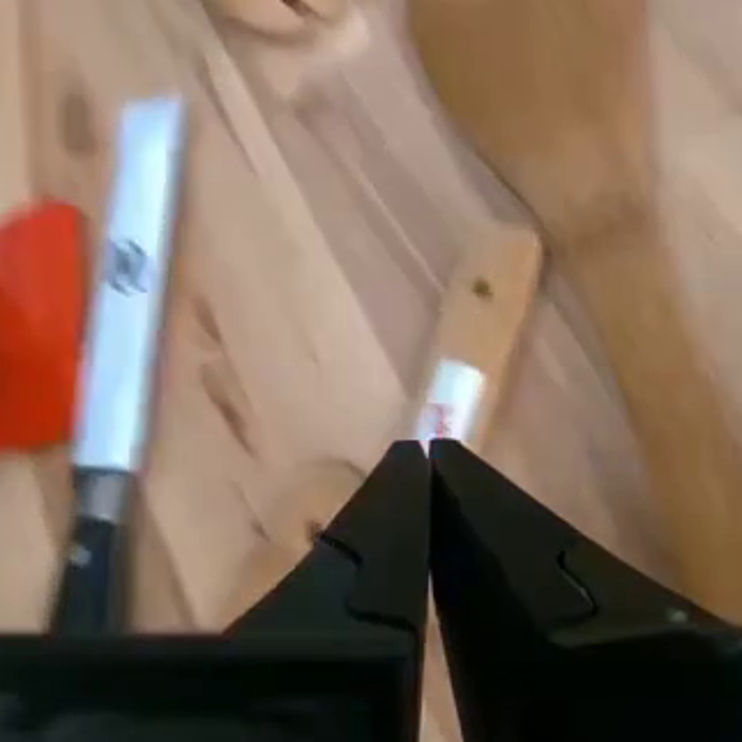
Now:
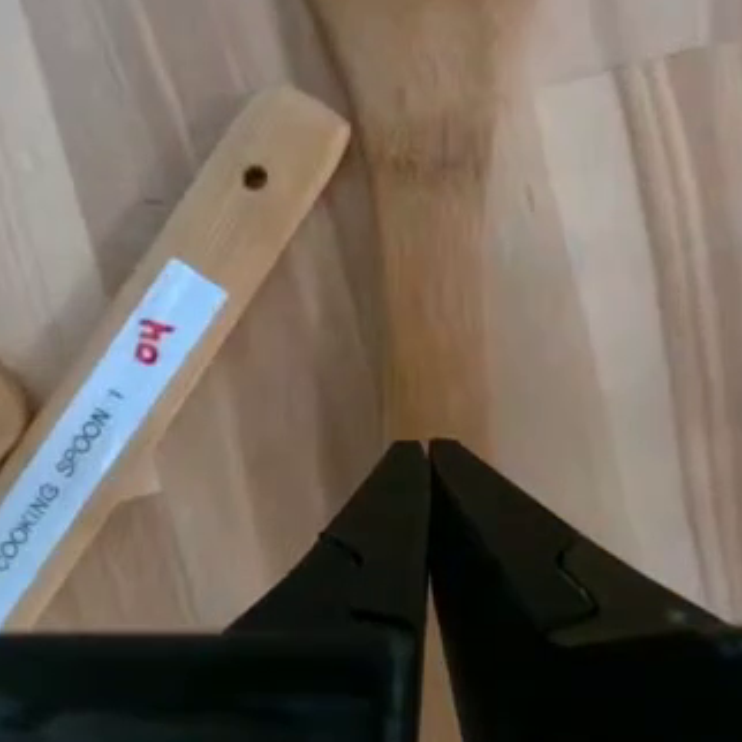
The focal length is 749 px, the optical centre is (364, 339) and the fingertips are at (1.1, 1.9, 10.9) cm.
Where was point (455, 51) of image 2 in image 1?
[593, 154]
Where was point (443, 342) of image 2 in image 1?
[658, 364]
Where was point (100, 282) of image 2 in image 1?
[405, 393]
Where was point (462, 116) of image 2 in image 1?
[612, 193]
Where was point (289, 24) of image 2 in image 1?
[483, 185]
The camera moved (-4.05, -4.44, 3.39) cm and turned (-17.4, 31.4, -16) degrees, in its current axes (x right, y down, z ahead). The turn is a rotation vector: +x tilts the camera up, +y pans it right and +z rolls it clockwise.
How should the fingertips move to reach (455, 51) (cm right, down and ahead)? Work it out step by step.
Match in image 1: (593, 154)
Lens distortion: small
With the camera's turn undone = (593, 154) rotated by (17.4, -31.4, 16) degrees = (258, -86)
Disparity in x = 258 - 455 = -197 px
Pixels from centre = 258 - 364 = -106 px
Depth = (focal length * move right - pixels from centre * move ahead) / disparity = (749 * (-4.05) - (-106) * 3.39) / (-197) = (-3033.45 - (-359.34)) / (-197) = -2674.11 / (-197) = 13.6 cm
Right of the camera = (x - centre x) * depth / focal length = (455 - 364) * 13.6 / 749 = 1.7 cm
Down from the camera = (y - centre y) * depth / focal length = (51 - 339) * 13.6 / 749 = -5.2 cm
Offset = (right, down, depth) - fingertips = (1.7, -5.2, 13.6) - (1.1, 1.9, 10.9) = (0.6, -7.1, 2.7) cm
Would closing now pinch that exact spot? no
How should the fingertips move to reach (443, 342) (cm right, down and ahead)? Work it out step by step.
Match in image 1: (658, 364)
Lens distortion: small
With the camera's turn undone = (658, 364) rotated by (17.4, -31.4, 16) degrees = (251, 155)
Disparity in x = 251 - 443 = -192 px
Pixels from centre = 251 - 364 = -113 px
Depth = (focal length * move right - pixels from centre * move ahead) / disparity = (749 * (-4.05) - (-113) * 3.39) / (-192) = (-3033.45 - (-383.07)) / (-192) = -2650.38 / (-192) = 13.8 cm
Right of the camera = (x - centre x) * depth / focal length = (443 - 364) * 13.8 / 749 = 1.5 cm
Down from the camera = (y - centre y) * depth / focal length = (342 - 339) * 13.8 / 749 = 0.1 cm
Offset = (right, down, depth) - fingertips = (1.5, 0.1, 13.8) - (1.1, 1.9, 10.9) = (0.4, -1.8, 2.9) cm
Would closing now pinch that exact spot? no
